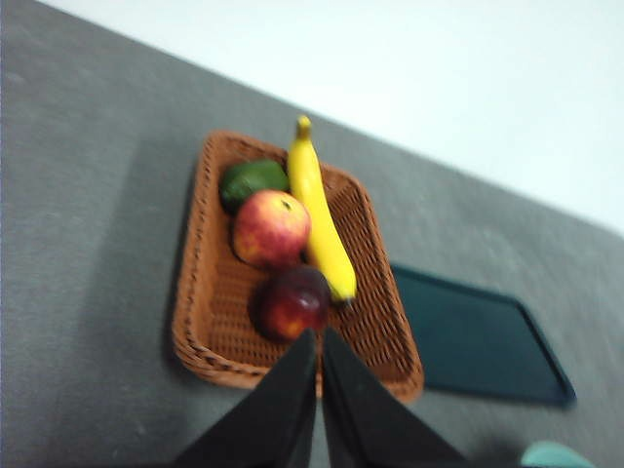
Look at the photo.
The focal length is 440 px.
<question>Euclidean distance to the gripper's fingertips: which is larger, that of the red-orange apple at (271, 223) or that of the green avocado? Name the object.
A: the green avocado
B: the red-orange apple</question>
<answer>A</answer>
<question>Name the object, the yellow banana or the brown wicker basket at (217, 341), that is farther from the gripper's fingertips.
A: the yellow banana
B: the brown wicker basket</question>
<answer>A</answer>
